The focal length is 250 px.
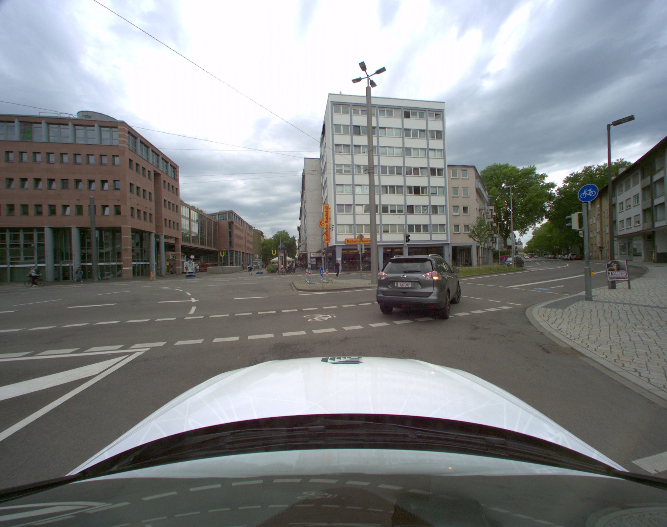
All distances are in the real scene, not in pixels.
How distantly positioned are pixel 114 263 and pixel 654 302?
158 ft

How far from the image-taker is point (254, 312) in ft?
25.7

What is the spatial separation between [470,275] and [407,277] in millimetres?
15816

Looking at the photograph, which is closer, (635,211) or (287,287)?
(287,287)

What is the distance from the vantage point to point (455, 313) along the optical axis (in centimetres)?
710

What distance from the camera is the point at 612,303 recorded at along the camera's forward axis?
25.4 feet

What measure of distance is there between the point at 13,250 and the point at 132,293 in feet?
107

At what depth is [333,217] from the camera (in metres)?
34.8

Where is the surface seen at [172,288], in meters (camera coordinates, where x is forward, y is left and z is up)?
(17.34, 11.52, -1.81)

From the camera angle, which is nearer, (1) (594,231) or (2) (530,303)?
(2) (530,303)

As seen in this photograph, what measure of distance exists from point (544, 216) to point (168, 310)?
8097cm

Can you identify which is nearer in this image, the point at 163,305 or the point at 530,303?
the point at 530,303

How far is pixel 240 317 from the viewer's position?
23.2 ft

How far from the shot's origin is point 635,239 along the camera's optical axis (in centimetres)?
3504

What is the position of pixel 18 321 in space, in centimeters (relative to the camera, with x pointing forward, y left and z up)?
(726, 930, -169)

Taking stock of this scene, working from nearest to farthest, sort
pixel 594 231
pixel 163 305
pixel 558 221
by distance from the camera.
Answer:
pixel 163 305 → pixel 594 231 → pixel 558 221

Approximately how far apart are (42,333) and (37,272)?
99.3 ft

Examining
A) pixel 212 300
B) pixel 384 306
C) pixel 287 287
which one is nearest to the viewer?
pixel 384 306

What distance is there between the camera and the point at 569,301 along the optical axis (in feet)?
28.1

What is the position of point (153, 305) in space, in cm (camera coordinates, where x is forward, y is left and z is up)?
(947, 701, -164)

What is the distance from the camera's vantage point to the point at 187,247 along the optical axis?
6309 cm

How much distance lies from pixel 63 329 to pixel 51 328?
0.49 meters

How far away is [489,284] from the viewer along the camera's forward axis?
45.8 feet
